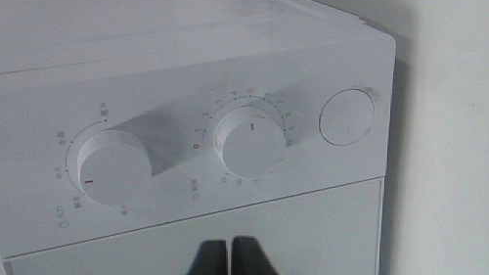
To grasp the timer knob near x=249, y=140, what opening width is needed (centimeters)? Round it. roughly 4 centimeters
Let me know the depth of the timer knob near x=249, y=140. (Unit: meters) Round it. The timer knob near x=249, y=140 sits about 0.26 meters away.
